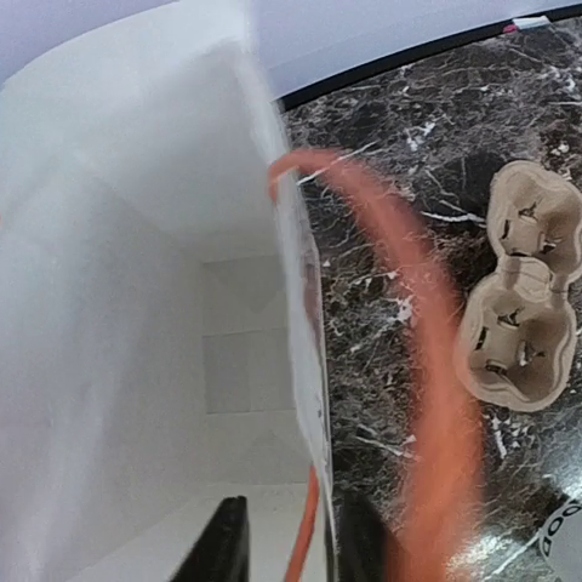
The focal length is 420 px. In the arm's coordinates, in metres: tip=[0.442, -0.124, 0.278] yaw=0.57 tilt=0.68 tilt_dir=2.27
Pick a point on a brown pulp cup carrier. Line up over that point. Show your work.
Brown pulp cup carrier: at (518, 327)
Going straight down, the gripper lands at: (326, 431)
Offset right in the picture ≈ 0.178 m
Offset up in the picture ≈ 0.079 m
Picture right, in the arm's axes = (cos(yaw), sin(yaw)) = (cos(0.57), sin(0.57)) = (0.842, 0.540)
Picture up, in the arm's axes = (-sin(yaw), cos(yaw)) = (-0.540, 0.842)
Move = offset right * picture right + offset up * picture up = 0.178 * (0.842, 0.540) + 0.079 * (-0.540, 0.842) = (0.107, 0.163) m
New position = tip + move = (0.442, -0.124) + (0.107, 0.163) = (0.549, 0.039) m
Distance to move = sqrt(0.107^2 + 0.163^2) = 0.195 m
Lined up already (within 0.02 m)? 0.195 >= 0.02, so no
